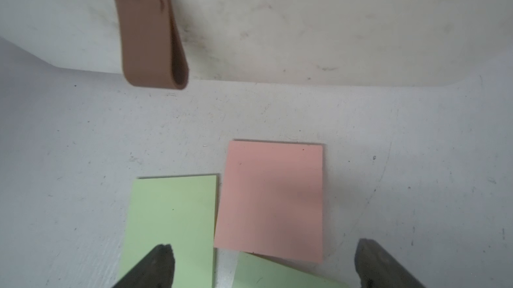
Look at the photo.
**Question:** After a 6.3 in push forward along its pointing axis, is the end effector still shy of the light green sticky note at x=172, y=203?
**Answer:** no

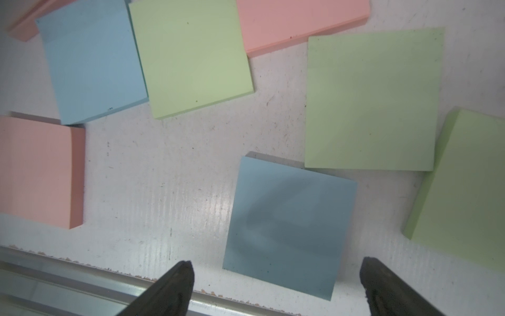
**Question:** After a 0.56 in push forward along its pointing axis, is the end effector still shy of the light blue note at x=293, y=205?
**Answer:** yes

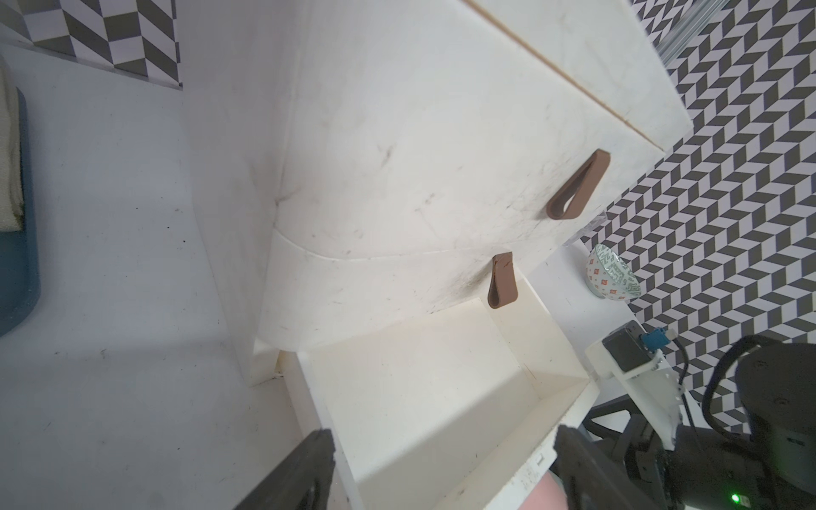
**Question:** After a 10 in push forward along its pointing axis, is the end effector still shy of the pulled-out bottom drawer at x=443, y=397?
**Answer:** no

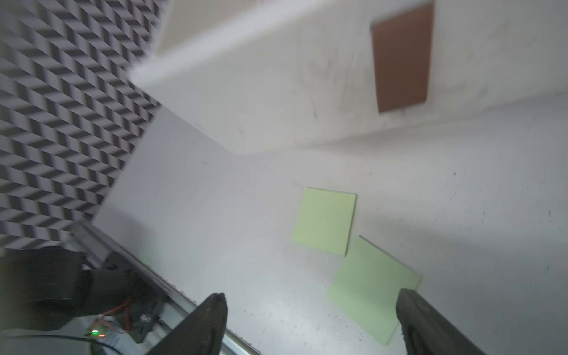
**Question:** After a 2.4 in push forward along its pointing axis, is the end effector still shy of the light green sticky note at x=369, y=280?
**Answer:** yes

